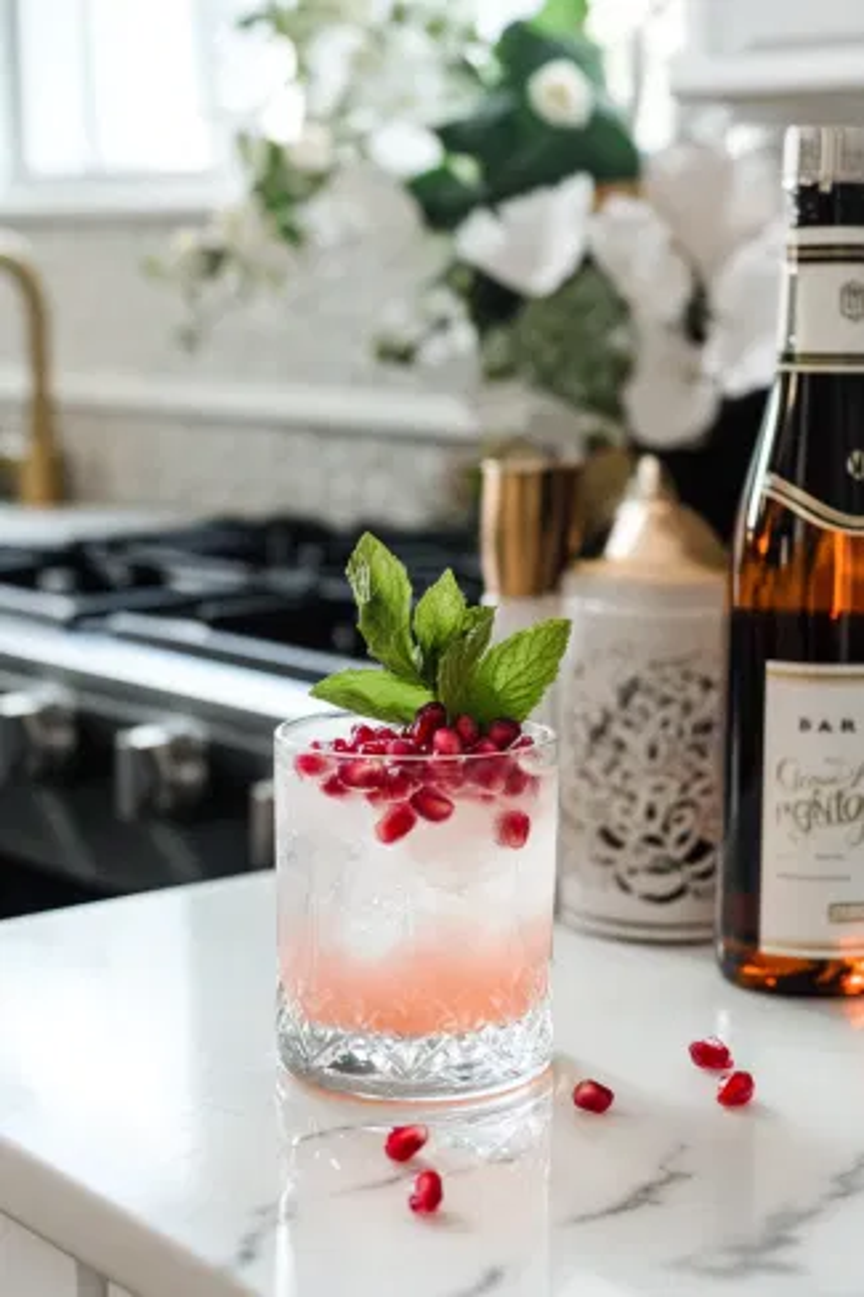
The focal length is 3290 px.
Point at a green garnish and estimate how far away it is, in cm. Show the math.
Location: (437, 649)
Edges: (357, 625), (551, 681)
Size in the image = √((551 - 357)² + (681 - 625)²) = 202 px
Physical size ≈ 6.3 cm
Depth = focal length · physical size / size in the image = 3290 · 6.3 / 202 = 102.6 cm
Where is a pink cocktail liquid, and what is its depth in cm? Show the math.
Location: (421, 982)
Edges: (285, 990), (546, 974)
Size in the image = √((546 - 285)² + (990 - 974)²) = 261 px
Physical size ≈ 8.0 cm
Depth = focal length · physical size / size in the image = 3290 · 8.0 / 261 = 100.8 cm
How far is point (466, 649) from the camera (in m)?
1.016
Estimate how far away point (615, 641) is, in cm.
116.5
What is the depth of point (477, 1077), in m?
1.008
